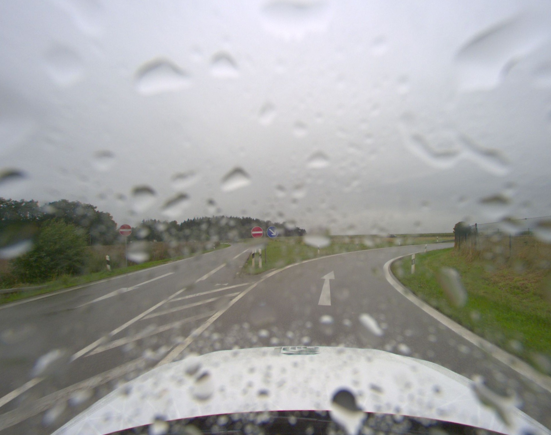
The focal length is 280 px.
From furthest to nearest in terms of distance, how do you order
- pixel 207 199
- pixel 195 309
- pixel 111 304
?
pixel 207 199 → pixel 111 304 → pixel 195 309

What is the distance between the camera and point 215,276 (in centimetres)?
1182

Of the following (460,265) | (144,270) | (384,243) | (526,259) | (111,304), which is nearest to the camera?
(111,304)

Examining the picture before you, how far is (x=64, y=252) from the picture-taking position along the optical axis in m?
15.0

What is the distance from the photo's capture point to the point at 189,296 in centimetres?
756

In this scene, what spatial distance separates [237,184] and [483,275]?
13225 mm

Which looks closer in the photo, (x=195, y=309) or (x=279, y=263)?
(x=195, y=309)

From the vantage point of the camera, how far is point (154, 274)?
18384 mm

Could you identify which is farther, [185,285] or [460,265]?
[460,265]

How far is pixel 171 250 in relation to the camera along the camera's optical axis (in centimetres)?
3821

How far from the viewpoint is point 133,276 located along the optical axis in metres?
17.9

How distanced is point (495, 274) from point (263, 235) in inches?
475

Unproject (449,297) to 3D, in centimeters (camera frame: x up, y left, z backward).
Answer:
(-210, -465, -703)

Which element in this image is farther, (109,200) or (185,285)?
(109,200)

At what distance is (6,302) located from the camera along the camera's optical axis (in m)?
7.91

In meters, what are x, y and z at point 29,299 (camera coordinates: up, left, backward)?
(-2.45, 7.35, -8.66)

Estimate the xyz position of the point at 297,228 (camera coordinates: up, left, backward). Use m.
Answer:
(-0.69, -1.42, -17.58)

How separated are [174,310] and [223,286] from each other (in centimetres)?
290

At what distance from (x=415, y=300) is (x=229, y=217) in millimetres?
12578

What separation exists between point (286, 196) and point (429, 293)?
11.1 meters

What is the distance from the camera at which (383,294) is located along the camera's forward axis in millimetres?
7724

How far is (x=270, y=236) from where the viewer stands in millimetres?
17757

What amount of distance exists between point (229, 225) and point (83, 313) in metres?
11.4
